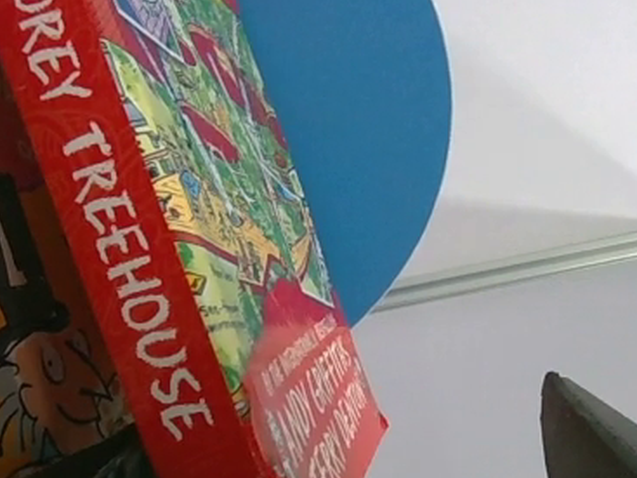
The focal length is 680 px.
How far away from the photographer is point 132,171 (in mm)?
103

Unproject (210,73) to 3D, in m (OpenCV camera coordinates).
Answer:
(-0.024, -0.037, 0.163)

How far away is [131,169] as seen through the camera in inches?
4.06

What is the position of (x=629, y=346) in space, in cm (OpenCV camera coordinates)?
(38.3, 13.2, 79.5)

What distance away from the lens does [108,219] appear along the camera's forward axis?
102 mm

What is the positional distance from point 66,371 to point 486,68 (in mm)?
407

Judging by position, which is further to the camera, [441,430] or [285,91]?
[441,430]

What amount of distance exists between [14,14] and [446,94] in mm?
156

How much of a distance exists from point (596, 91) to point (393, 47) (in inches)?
13.60

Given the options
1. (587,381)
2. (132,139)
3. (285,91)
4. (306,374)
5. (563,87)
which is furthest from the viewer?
(587,381)

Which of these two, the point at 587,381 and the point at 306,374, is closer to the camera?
the point at 306,374

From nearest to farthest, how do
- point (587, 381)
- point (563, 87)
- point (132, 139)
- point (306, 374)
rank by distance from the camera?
point (132, 139) < point (306, 374) < point (563, 87) < point (587, 381)

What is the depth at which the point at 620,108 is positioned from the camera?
54.9 cm

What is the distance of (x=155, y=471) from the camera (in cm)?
9.7

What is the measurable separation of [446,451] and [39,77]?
2.513 feet

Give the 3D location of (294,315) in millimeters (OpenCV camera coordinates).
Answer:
(-5, 17, 151)

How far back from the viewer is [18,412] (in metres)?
0.119

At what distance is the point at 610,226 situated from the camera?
791 mm

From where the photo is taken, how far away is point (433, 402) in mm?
814

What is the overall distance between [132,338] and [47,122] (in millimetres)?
34

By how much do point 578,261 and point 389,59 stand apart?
0.669 metres

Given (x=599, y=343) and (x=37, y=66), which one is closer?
(x=37, y=66)

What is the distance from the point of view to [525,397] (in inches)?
31.35
